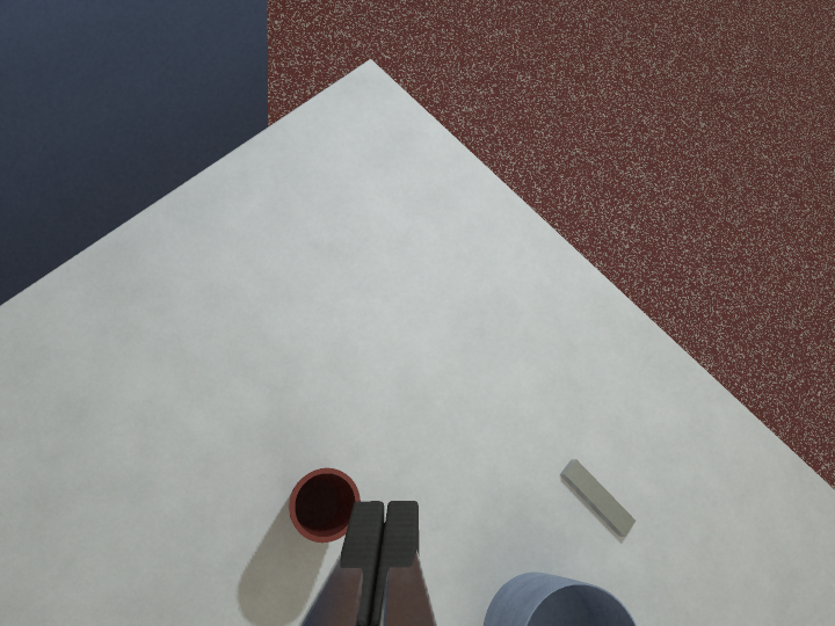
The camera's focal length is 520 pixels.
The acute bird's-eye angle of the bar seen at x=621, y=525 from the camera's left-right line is 44°.
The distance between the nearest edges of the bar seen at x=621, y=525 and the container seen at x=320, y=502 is 9 inches.
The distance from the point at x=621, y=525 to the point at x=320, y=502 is 12 inches.
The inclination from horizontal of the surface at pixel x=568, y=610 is 0°.
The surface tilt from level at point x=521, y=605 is 89°.
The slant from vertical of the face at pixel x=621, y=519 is 89°.
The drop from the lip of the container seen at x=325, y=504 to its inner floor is 3 inches.
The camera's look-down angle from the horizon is 66°.
